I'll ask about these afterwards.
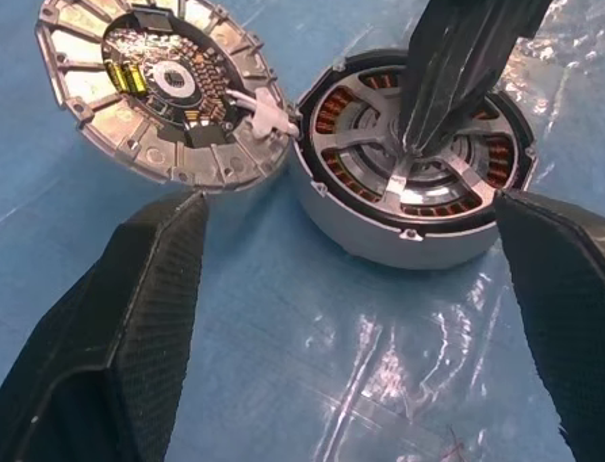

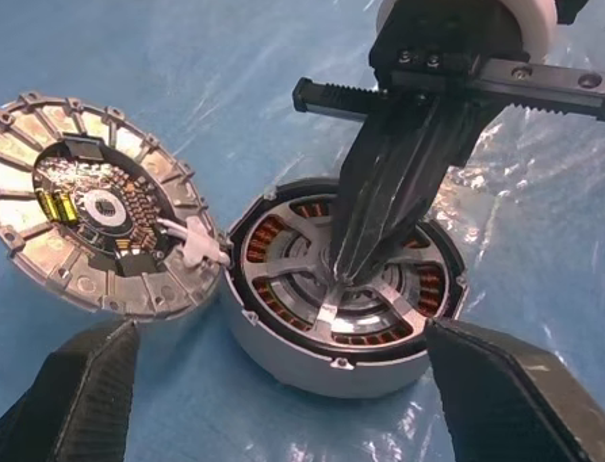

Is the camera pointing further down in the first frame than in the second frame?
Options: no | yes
yes

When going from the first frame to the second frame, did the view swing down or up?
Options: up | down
up

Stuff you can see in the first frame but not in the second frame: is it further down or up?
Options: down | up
down

